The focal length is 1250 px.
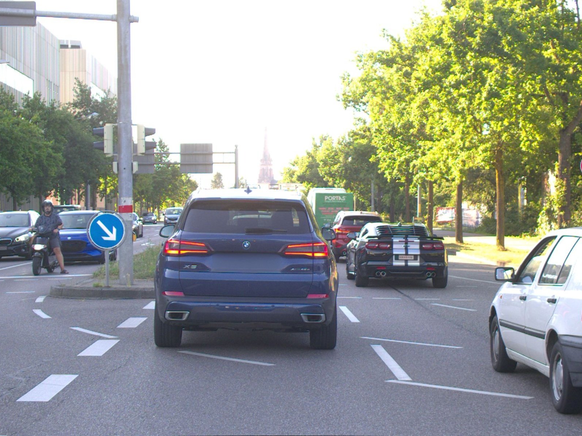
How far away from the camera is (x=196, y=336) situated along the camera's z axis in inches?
510

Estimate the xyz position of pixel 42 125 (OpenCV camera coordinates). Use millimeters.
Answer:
(-15431, -5691, 77032)

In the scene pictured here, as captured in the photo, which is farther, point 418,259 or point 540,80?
point 540,80

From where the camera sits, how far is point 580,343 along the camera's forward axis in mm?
8871

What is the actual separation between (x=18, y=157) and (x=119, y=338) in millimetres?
62559

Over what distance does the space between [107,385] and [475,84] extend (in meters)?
26.5

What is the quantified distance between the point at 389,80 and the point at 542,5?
21.4 m

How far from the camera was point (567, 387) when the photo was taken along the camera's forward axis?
935 cm

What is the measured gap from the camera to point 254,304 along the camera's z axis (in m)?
12.2

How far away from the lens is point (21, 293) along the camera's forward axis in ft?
73.3

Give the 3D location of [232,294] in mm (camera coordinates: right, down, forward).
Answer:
(-572, 746, 12237)

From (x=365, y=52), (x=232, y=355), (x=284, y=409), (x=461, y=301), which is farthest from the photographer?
(x=365, y=52)

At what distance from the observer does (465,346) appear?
47.7 ft

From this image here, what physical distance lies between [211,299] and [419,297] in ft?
37.8

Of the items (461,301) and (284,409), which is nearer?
(284,409)

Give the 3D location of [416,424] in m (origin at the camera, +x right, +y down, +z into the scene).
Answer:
(0.91, 1.49, 9.02)

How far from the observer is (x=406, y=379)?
1137cm

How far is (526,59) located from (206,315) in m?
25.6

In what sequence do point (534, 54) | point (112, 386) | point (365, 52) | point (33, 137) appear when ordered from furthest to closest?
point (33, 137)
point (365, 52)
point (534, 54)
point (112, 386)

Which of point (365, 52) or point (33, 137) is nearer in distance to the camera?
point (365, 52)

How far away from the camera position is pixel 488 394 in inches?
416

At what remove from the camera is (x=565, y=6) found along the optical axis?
3786cm

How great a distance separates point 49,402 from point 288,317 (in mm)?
3015
